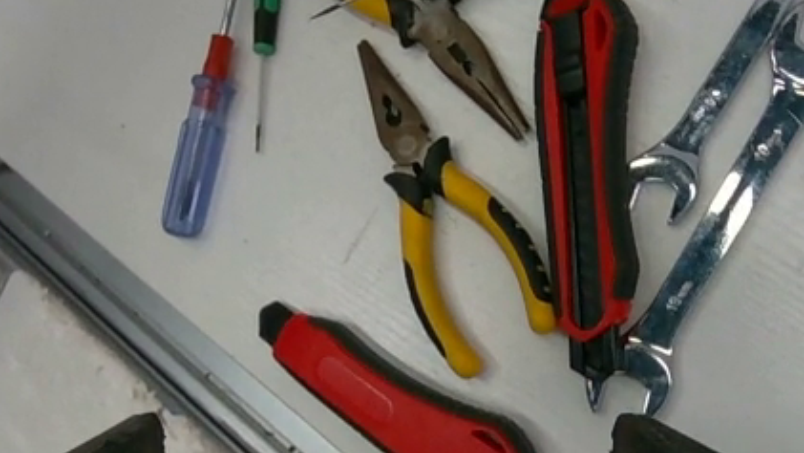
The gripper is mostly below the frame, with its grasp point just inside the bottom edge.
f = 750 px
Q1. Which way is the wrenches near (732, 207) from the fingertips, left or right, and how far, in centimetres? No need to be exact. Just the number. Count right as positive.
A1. 13

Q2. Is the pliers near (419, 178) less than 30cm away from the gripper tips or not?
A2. Yes.

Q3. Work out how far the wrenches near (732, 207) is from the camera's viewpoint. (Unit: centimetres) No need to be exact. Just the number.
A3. 28

